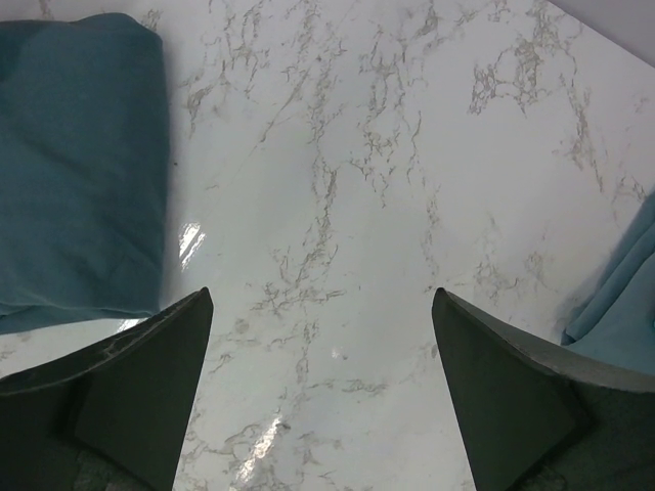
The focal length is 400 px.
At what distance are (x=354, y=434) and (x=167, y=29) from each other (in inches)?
16.29

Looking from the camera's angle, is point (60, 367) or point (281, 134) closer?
point (60, 367)

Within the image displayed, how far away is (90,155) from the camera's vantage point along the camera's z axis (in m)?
0.31

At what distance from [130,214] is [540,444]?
1.034 feet

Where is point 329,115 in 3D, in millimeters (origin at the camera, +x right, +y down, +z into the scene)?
(3, -123, 374)

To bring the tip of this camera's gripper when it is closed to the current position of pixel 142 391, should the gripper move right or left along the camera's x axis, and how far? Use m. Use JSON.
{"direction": "left", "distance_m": 0.042}

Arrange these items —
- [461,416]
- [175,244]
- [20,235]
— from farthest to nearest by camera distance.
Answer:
[175,244]
[20,235]
[461,416]

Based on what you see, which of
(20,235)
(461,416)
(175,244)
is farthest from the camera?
(175,244)

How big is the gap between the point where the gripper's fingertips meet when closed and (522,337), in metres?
0.07

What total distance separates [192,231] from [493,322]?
0.30m

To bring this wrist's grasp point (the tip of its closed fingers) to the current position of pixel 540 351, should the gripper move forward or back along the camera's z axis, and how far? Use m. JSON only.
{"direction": "back", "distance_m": 0.060}

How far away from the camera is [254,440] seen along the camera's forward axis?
0.35 meters

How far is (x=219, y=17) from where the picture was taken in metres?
0.38

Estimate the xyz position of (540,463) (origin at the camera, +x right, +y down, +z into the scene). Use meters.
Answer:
(0.042, 0.042, 0.077)

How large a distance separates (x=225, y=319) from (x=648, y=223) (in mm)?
398

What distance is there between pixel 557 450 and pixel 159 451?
3.65 inches

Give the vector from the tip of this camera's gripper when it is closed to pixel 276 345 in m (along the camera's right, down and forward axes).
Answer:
(-0.042, 0.068, 0.210)

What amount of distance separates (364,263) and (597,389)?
0.997 feet

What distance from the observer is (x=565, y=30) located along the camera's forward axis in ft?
1.26

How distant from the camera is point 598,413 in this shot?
0.06m

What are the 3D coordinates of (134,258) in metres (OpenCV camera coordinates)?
(-0.151, 0.009, 0.314)

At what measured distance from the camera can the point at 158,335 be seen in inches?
4.08

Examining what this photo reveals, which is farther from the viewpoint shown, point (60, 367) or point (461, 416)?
point (461, 416)

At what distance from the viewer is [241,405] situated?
0.35 meters

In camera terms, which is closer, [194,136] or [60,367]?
[60,367]

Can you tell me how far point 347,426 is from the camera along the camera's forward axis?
1.165ft

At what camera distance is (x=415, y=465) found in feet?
1.16
